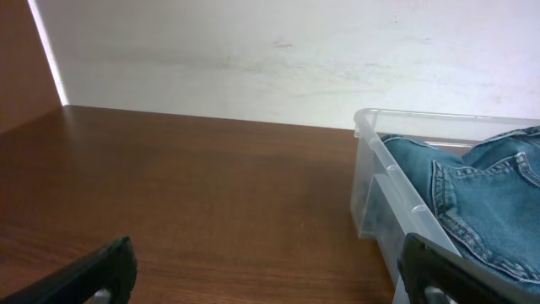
The blue garment near <477, 187> is positioned to the gripper's right.
The lateral offset of the container near <394, 209> from the gripper fingertips is 3.8 inches right.
In the gripper's forward direction, the gap from the tips to the container near <394, 209> measures 4.0 inches.
Ignoring sideways offset, the blue garment near <477, 187> is ahead of the fingertips along the gripper's pointing direction by 6.1 inches.
